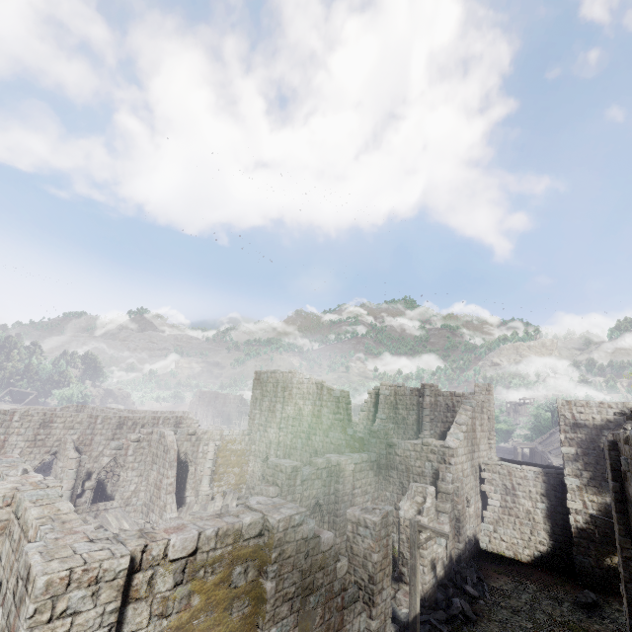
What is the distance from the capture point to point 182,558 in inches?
256

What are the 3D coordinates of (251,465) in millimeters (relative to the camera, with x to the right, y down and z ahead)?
(-6285, 14536, 30703)

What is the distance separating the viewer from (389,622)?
38.0ft

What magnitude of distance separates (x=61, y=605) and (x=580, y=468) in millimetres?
25070

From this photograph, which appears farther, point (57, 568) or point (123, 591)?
point (123, 591)

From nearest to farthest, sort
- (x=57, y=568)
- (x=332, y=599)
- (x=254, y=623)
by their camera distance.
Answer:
(x=57, y=568)
(x=254, y=623)
(x=332, y=599)

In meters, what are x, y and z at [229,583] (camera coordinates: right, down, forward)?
(-1.97, 6.08, 7.20)

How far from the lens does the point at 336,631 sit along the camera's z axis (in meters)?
9.80

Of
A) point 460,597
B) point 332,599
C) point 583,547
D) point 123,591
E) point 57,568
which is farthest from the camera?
point 583,547

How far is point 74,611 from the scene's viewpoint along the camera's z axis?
4.95 meters

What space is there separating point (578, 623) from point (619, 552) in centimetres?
601

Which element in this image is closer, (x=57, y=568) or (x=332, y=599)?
(x=57, y=568)

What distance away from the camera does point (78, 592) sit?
16.5ft

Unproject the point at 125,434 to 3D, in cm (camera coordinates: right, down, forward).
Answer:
(-1574, 977, 2617)

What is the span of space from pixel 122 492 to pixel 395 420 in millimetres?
24170

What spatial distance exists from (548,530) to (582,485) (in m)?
3.98

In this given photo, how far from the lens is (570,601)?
16000 mm

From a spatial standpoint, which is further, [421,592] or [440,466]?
[440,466]

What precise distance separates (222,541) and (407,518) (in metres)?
11.4

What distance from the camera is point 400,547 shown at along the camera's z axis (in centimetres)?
1519

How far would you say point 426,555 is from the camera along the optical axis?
14414 millimetres

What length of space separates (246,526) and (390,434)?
1757 cm

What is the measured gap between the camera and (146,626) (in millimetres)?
5902
